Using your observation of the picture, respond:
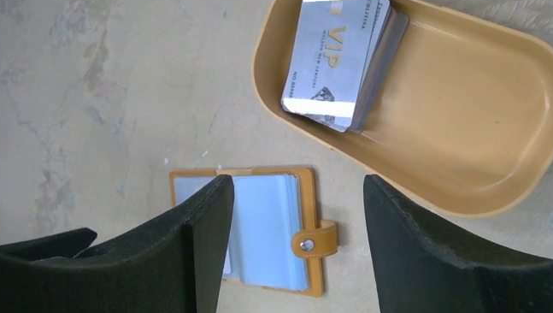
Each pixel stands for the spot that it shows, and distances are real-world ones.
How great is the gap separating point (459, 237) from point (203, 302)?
0.07 metres

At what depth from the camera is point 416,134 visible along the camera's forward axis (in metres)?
0.24

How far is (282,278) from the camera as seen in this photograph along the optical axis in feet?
1.00

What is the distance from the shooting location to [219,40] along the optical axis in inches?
12.99

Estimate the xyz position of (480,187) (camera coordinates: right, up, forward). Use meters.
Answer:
(0.127, -0.019, 0.222)

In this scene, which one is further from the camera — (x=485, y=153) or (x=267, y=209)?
(x=267, y=209)

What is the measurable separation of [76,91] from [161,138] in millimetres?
156

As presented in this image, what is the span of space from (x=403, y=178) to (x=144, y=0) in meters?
0.31

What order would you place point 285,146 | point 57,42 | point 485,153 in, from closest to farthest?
point 485,153 < point 285,146 < point 57,42

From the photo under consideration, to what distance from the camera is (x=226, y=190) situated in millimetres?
134

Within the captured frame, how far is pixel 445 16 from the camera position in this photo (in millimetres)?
203

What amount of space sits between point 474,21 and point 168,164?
301 millimetres

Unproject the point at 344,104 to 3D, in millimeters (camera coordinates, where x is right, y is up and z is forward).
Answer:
(44, 34, 238)

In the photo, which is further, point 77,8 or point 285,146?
point 77,8

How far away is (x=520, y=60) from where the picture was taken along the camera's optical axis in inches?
7.95

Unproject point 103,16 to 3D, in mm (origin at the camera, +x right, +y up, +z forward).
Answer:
(-189, 154, 414)

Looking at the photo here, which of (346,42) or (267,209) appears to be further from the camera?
(267,209)

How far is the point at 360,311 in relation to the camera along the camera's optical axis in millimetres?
283

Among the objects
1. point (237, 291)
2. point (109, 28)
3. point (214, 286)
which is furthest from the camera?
point (109, 28)

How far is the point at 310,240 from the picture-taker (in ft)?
0.87

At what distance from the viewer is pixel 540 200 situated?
0.688 ft

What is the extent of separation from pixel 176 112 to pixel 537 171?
302 millimetres

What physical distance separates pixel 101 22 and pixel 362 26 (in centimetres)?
32.0
